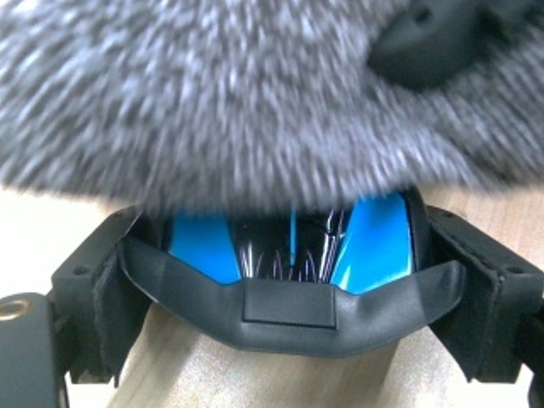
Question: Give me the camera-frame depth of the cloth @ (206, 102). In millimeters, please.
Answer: 52

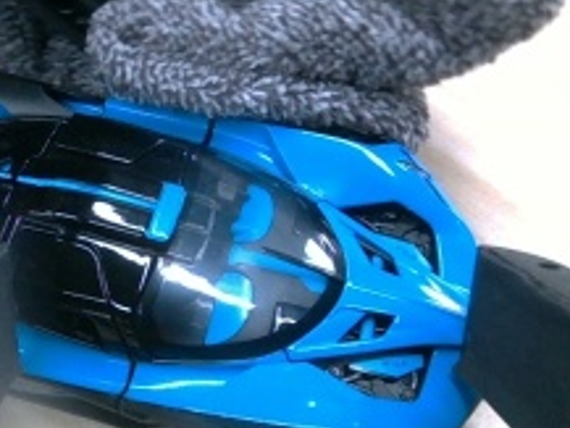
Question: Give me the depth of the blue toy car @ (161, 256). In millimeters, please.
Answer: 92

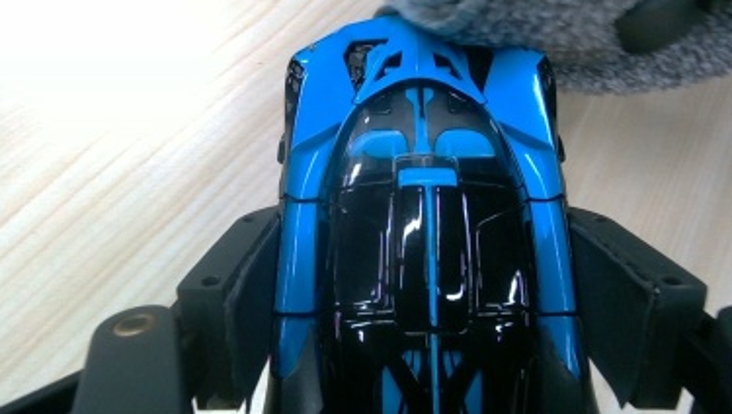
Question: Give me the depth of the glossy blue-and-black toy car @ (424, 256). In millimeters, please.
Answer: 72

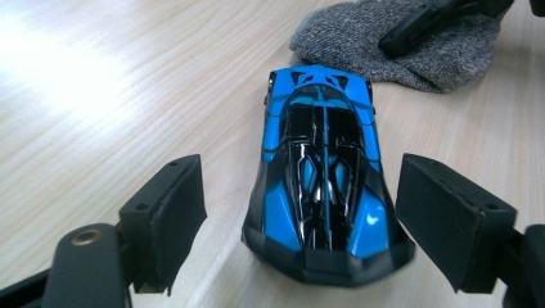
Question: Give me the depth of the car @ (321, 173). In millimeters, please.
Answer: 127

